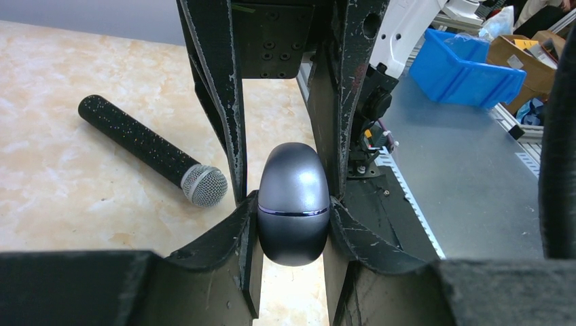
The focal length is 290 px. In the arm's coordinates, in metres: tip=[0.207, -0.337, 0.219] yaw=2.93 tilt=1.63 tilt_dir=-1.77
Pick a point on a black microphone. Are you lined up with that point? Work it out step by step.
Black microphone: at (149, 153)
Spot straight below the gripper: (292, 201)
Error right in the picture ≈ -0.145 m
Error up in the picture ≈ 0.169 m
Picture right, in the arm's axes = (cos(yaw), sin(yaw)) = (cos(2.93), sin(2.93)) = (-0.978, 0.210)
Picture up, in the arm's axes = (-sin(yaw), cos(yaw)) = (-0.210, -0.978)
Move = error right × picture right + error up × picture up = -0.145 × (-0.978, 0.210) + 0.169 × (-0.210, -0.978) = (0.106, -0.196) m
Target = tip + move = (0.207, -0.337) + (0.106, -0.196) = (0.313, -0.533) m
Length of the move = √(0.106² + (-0.196)²) = 0.223 m
Lined up (within 0.02 m)? 0.223 ≥ 0.02, so no
